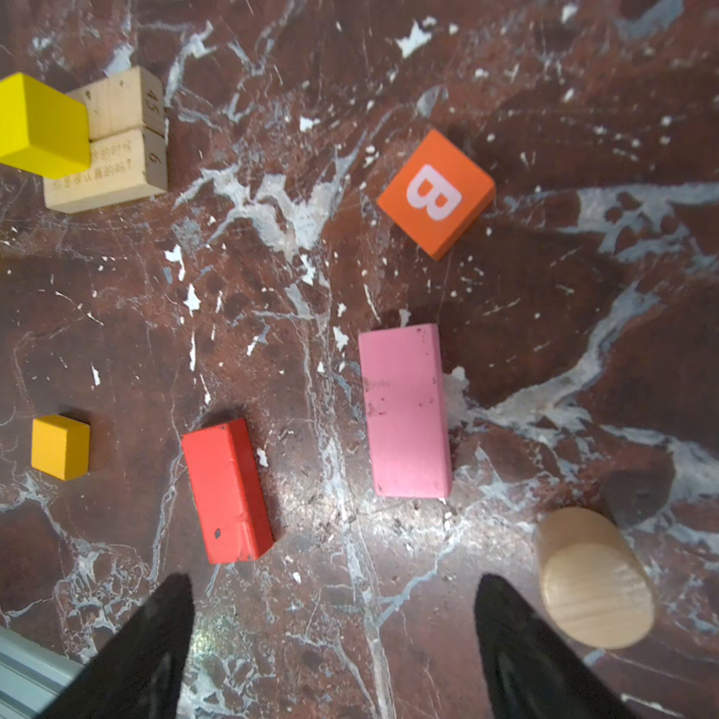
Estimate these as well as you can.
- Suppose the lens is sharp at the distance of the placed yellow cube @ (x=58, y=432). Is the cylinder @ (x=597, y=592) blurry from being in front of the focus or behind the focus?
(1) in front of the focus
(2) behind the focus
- (1)
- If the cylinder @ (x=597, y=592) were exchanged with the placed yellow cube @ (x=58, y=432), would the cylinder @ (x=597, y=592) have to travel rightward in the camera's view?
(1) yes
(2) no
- (2)
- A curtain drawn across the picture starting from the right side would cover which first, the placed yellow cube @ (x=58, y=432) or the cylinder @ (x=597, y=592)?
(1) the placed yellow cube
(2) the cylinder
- (2)
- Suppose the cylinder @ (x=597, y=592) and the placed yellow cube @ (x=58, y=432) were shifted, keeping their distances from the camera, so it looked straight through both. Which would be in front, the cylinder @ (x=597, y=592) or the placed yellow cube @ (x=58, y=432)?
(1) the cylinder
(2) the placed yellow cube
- (1)
